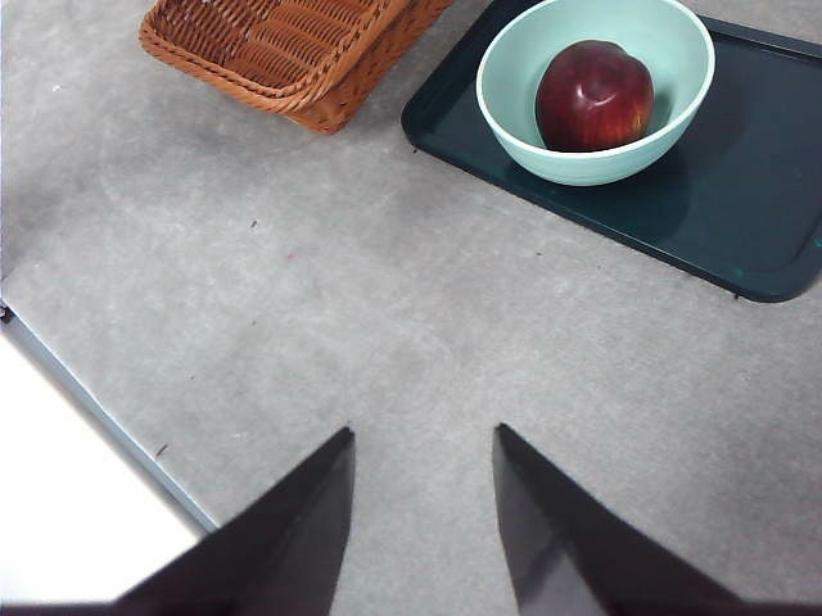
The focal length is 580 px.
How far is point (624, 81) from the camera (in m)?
0.298
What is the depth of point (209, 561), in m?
0.075
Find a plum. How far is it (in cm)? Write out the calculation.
Position in the image: (594, 95)
Endpoints: (536, 96), (653, 96)
Span in pixels = 653 - 536 = 117 px
Actual span ~ 6.1 cm
Depth = focal length * actual span / span in pixels = 580 * 6.1 / 117 = 30.2 cm
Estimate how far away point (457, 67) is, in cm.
40.9
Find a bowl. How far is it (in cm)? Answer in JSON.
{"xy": [505, 90], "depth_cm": 33.9}
